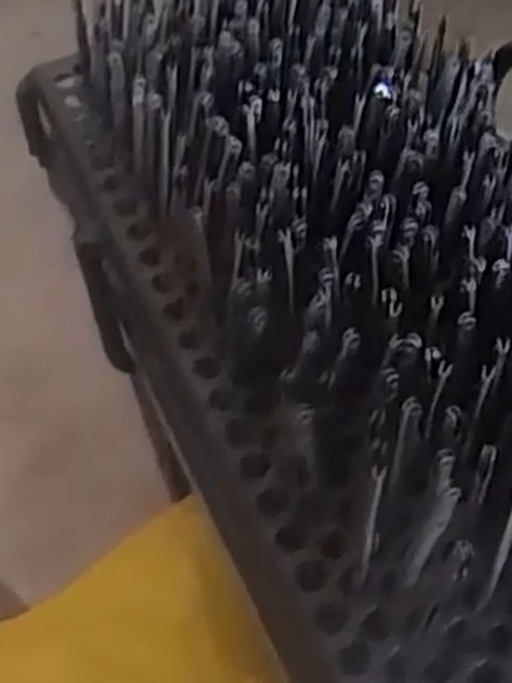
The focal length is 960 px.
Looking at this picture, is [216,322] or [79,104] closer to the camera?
[216,322]

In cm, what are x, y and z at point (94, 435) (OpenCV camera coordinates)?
(-16.1, 9.5, 98.0)

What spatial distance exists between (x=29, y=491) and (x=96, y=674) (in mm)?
652

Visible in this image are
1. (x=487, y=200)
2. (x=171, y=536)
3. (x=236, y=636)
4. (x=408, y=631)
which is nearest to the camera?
(x=408, y=631)

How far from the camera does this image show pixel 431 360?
23.2 centimetres

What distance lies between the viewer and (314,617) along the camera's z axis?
0.235 m

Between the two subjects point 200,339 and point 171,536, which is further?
point 171,536

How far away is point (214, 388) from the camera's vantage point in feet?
0.906

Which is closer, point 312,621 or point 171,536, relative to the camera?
point 312,621

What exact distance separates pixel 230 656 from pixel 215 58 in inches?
8.13

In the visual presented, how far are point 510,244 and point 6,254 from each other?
91.8 centimetres

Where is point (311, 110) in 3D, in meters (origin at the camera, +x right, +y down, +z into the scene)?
(0.017, -0.070, 0.290)

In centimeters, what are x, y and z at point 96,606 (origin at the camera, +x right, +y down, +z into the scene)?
(-6.1, 10.2, 37.3)

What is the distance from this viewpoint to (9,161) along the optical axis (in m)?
1.104

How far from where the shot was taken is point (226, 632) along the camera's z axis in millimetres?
352

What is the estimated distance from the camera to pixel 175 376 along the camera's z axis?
0.286 meters

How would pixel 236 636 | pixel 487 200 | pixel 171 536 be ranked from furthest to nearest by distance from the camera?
pixel 171 536 > pixel 236 636 > pixel 487 200

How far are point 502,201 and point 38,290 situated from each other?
33.97 inches

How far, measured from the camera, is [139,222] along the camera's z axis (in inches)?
12.36

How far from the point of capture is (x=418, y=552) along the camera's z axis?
0.225m

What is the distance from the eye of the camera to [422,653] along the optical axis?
22.7 centimetres

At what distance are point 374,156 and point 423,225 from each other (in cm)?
3.1

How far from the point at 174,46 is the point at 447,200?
109 millimetres
